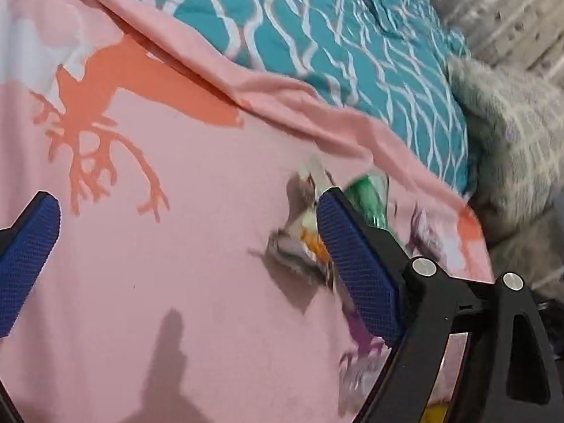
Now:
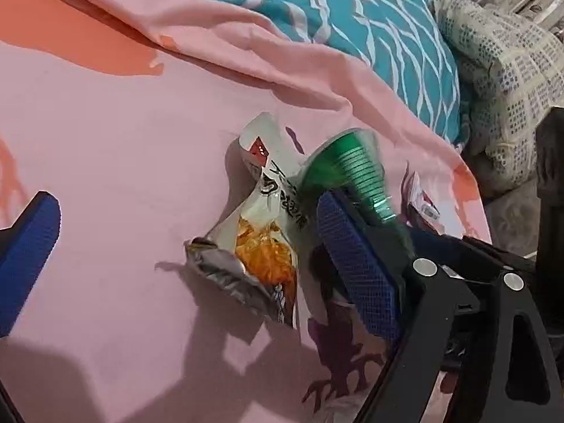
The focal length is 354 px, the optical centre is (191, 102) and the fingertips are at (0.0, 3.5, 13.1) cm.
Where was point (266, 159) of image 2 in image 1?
[314, 189]
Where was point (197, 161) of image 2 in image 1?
[268, 187]
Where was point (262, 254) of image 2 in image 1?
[317, 243]
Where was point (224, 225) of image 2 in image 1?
[291, 228]
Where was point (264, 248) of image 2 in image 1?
[316, 244]
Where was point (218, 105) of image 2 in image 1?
[280, 151]
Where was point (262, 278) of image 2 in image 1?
[318, 256]
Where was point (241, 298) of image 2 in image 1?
[305, 270]
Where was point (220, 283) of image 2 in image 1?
[291, 261]
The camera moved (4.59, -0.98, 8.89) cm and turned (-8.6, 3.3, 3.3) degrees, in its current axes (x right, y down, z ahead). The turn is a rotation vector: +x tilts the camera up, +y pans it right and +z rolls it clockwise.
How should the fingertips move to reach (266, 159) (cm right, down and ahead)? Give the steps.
In image 1: (314, 189)
Lens distortion: too large to triangulate
Estimated depth ~ 19.4 cm
Right of the camera = (x - centre x) * depth / focal length = (266 - 191) * 19.4 / 354 = 4.1 cm
Down from the camera = (y - centre y) * depth / focal length = (159 - 102) * 19.4 / 354 = 3.1 cm
From the fingertips = (right, down, depth) - fingertips = (4.1, 3.1, 19.4) - (0.0, 3.5, 13.1) = (4.1, -0.4, 6.3) cm
Is that point where the fingertips would close? no
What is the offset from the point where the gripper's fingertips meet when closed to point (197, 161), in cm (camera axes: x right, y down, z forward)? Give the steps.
In image 1: (268, 187)
Lens distortion: too large to triangulate
Estimated depth ~ 19.5 cm
Right of the camera = (x - centre x) * depth / focal length = (197 - 191) * 19.5 / 354 = 0.3 cm
Down from the camera = (y - centre y) * depth / focal length = (161 - 102) * 19.5 / 354 = 3.2 cm
From the fingertips = (right, down, depth) - fingertips = (0.3, 3.2, 19.5) - (0.0, 3.5, 13.1) = (0.3, -0.3, 6.4) cm
Is that point where the fingertips would close? no
